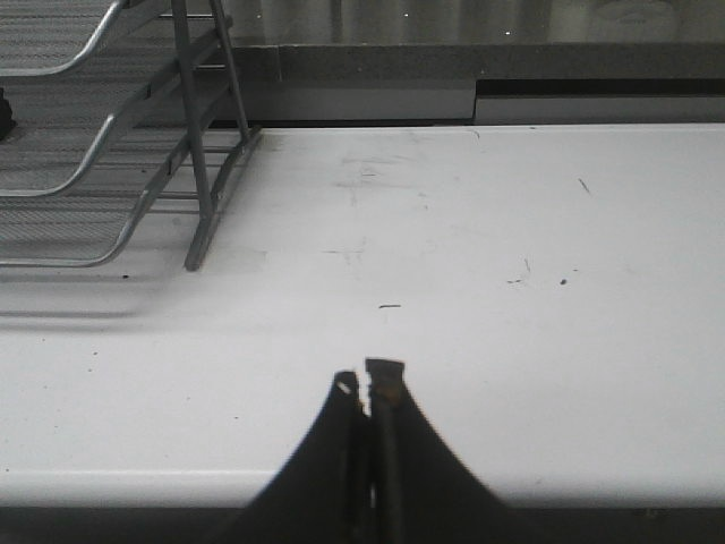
Range to the point at (214, 258)?
[A] 246 millimetres
[B] 440 millimetres
-> [B]
Tell me how far it is between the point at (214, 258) and the point at (160, 343).
[A] 179 millimetres
[B] 99 millimetres
-> [B]
I want to know how far the point at (407, 91) is from the camera.
[A] 1153 millimetres
[B] 640 millimetres
-> [B]
depth of the point at (307, 241)
[A] 252 millimetres
[B] 459 millimetres
-> [B]
quick q: the point at (369, 475) farther from cam than the point at (160, 343)?
[A] Yes
[B] No
-> [B]
So how far is the point at (307, 241) from the point at (214, 483)?
[A] 372 millimetres
[B] 80 millimetres
[C] 222 millimetres
[D] 133 millimetres
-> [C]
